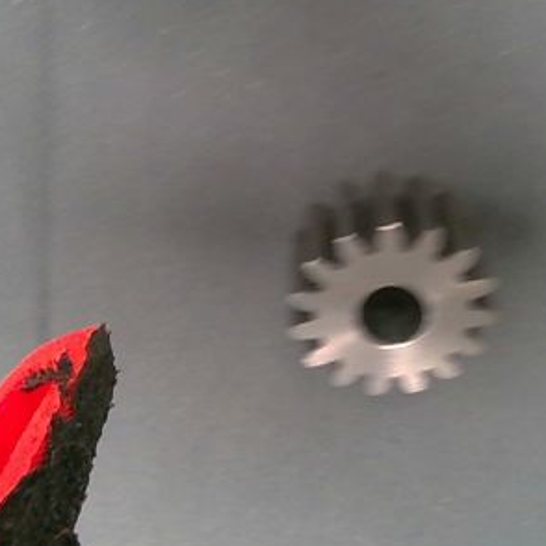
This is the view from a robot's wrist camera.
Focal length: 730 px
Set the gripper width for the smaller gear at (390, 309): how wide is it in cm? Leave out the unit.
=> 3.7
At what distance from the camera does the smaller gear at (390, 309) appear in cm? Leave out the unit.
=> 15.6
